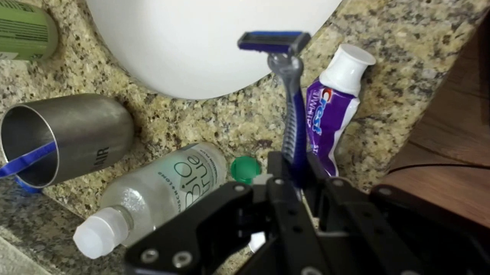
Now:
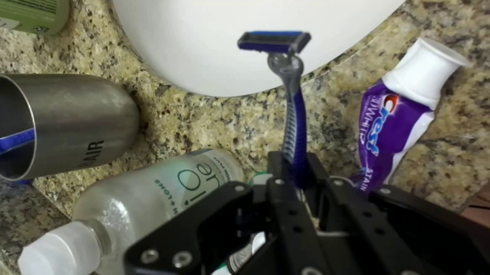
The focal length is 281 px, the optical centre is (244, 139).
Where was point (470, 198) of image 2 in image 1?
[392, 157]
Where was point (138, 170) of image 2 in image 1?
[142, 167]
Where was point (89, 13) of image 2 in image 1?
[77, 38]
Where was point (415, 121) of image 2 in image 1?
[347, 106]
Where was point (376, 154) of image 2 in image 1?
[320, 134]
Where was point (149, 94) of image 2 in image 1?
[139, 103]
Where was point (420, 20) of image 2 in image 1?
[343, 28]
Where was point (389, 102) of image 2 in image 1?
[326, 94]
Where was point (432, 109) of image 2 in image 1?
[356, 96]
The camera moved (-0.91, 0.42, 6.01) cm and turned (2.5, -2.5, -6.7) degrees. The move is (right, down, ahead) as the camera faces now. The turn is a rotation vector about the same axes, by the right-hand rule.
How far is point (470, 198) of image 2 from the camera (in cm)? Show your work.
Same point in image 1: (392, 157)
Lens distortion: small
Corrected for the turn = (392, 157) rotated by (-2.5, 2.5, 6.7) degrees = (405, 188)
Disparity in x = 405 - 470 = -65 px
Pixels from centre = 405 - 244 = 161 px
Depth = (focal length · move right - pixels from centre · move ahead) / disparity = (281 · (-0.91) - 161 · 6.01) / (-65) = (-255.71 - 967.61) / (-65) = -1223.32 / (-65) = 18.8 cm
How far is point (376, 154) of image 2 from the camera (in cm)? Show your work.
Same point in image 1: (320, 134)
Lens distortion: small
Corrected for the turn = (320, 134) rotated by (-2.5, 2.5, 6.7) degrees = (333, 156)
Disparity in x = 333 - 376 = -43 px
Pixels from centre = 333 - 244 = 89 px
Depth = (focal length · move right - pixels from centre · move ahead) / disparity = (281 · (-0.91) - 89 · 6.01) / (-43) = (-255.71 - 534.89) / (-43) = -790.6 / (-43) = 18.4 cm
